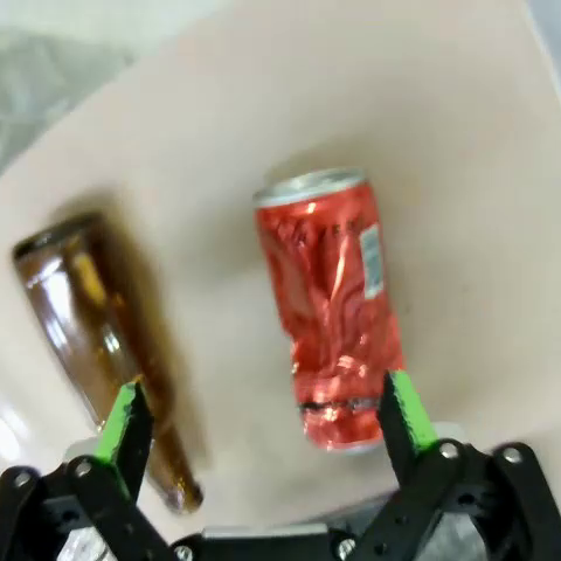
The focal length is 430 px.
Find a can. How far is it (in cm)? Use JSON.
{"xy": [318, 216], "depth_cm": 16.4}
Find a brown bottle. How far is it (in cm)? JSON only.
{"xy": [71, 274], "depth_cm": 18.2}
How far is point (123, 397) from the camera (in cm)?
13.1
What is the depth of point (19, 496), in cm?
8.2
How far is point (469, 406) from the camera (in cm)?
24.3
